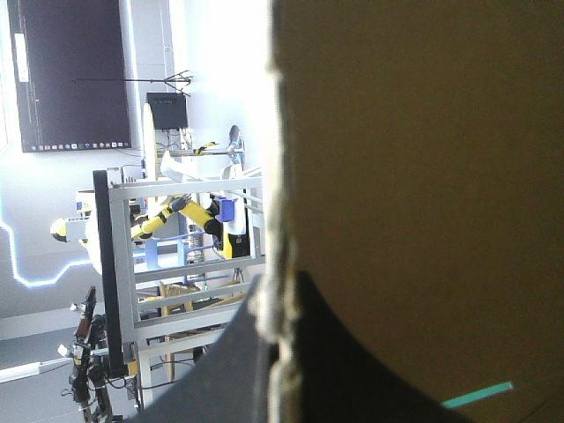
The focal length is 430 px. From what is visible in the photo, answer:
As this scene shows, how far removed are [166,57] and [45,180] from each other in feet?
6.227

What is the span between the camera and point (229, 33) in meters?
3.406

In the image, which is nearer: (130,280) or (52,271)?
(130,280)

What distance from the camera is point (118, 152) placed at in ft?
16.419

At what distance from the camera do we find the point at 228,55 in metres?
3.454

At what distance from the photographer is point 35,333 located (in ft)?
15.560

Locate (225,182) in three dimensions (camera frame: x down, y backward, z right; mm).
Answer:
(-29, -1842, -227)

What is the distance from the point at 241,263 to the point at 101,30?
3417 millimetres

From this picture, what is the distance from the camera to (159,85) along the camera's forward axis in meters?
5.029

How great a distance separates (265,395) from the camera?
0.221 feet

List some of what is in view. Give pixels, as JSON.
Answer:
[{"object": "board", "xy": [422, 176]}]

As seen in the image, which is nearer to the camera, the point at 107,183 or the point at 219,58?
the point at 107,183

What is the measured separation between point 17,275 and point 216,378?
5.521m

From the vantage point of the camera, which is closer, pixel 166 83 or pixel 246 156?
pixel 246 156

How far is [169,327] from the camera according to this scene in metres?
1.888

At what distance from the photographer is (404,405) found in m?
0.061

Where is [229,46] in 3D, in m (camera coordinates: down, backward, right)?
(-1.122, -3.418, -0.385)

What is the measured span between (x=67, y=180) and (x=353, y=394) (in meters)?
5.329
